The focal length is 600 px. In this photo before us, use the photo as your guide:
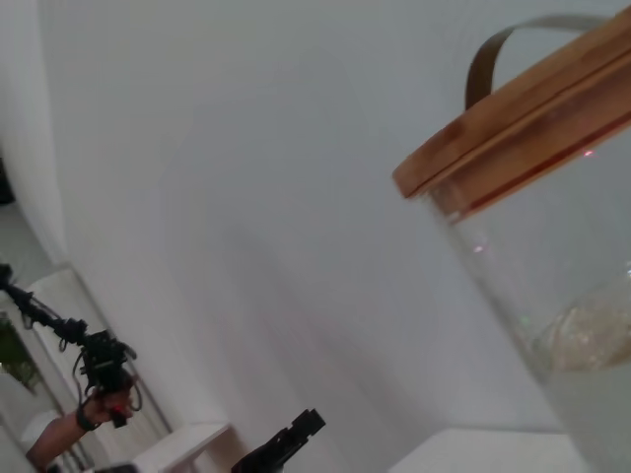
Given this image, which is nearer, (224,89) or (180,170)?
(224,89)

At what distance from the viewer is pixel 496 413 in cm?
77.4

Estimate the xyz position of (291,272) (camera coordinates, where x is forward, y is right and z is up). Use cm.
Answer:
(102.7, -5.3, -5.9)

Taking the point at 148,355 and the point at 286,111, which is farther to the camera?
the point at 148,355

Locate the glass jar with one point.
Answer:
(552, 286)

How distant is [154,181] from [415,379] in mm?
776

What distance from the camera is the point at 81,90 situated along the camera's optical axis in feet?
4.815

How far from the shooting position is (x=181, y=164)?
3.890 feet

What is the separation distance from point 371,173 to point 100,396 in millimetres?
713

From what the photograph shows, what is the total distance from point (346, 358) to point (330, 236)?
0.248m

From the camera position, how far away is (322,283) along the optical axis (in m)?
0.957

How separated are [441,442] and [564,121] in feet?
2.376

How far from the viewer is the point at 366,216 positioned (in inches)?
30.91

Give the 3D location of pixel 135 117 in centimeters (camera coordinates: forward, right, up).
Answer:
(127.4, -39.6, 25.6)

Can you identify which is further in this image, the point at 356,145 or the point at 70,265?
the point at 70,265

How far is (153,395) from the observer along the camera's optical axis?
93.65 inches

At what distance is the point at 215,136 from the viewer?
1.016m

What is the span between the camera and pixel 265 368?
1327mm
